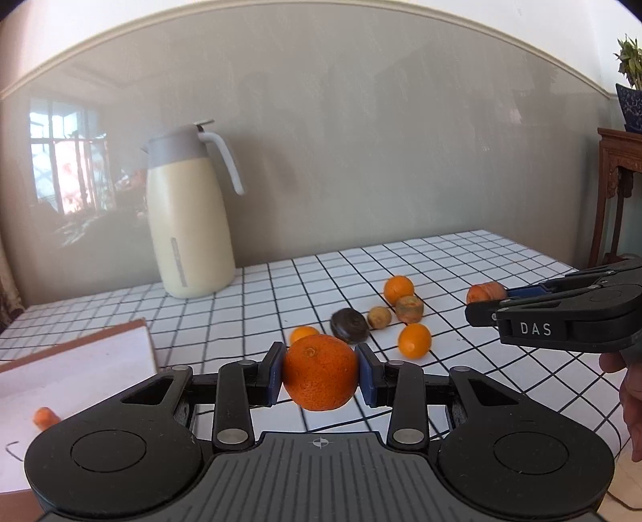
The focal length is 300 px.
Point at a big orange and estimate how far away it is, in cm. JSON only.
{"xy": [320, 372], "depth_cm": 12.1}
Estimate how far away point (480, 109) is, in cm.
58.7
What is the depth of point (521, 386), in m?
0.220
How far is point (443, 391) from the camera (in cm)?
9.0
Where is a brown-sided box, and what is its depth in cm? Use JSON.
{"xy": [76, 370], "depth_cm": 26.5}
